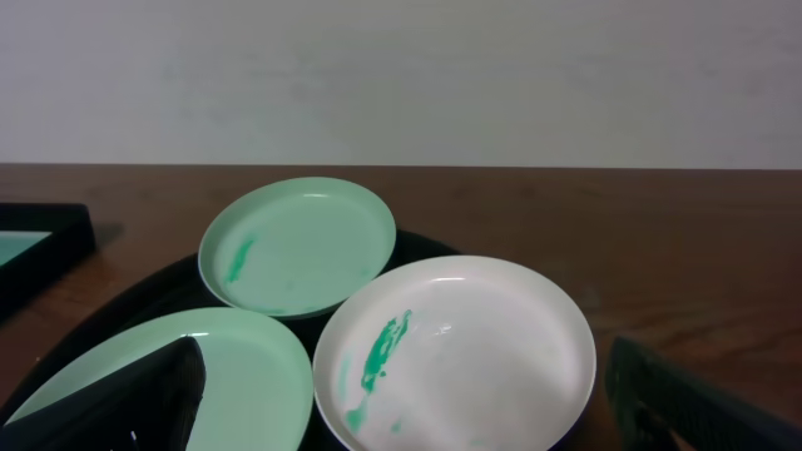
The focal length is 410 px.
Is the target, the white plate at (466,376), left or right of where the fingers are?

Right.

Compute the distance along the gripper's forward axis from the finger tips to the white plate at (466,376). No need to be exact.

13 cm.

What up/down adjustment of the end effector, in its own frame, centers it on the white plate at (466,376)? No need to be exact.

14 cm down.

